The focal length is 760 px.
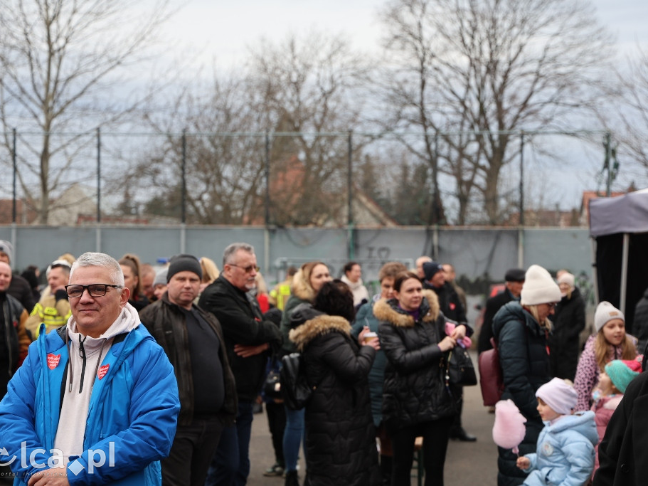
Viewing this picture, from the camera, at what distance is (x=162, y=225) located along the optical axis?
59.3 feet

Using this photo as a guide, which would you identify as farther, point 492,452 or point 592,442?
point 492,452

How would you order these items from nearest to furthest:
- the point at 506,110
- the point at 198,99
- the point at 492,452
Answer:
the point at 492,452, the point at 198,99, the point at 506,110

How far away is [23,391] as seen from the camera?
3205 millimetres

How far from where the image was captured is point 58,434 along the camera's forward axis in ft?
10.2

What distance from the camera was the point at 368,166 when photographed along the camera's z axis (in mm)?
18413

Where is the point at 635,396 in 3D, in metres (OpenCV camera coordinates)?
(1.18, 0.58, 2.84)

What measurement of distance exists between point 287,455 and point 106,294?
12.5ft

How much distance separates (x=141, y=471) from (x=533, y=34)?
93.7ft

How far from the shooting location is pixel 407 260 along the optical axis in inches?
699

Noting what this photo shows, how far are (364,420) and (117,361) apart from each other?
2.63 metres

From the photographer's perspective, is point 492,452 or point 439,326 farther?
point 492,452

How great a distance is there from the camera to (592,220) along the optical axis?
8.37m

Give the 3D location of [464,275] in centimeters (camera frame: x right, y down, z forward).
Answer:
(324, 76, 1746)

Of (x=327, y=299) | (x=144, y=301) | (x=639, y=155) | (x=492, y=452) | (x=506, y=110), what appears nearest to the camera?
(x=327, y=299)

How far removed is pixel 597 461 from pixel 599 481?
165 centimetres

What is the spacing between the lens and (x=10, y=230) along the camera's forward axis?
17989 mm

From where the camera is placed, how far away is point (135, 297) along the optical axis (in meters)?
6.31

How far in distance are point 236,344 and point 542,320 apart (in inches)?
90.6

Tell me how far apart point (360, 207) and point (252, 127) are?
6.23 metres

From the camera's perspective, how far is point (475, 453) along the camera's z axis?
8.04 m

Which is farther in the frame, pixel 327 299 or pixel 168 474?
pixel 327 299

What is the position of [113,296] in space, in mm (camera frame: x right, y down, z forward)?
(-919, 233, 3311)
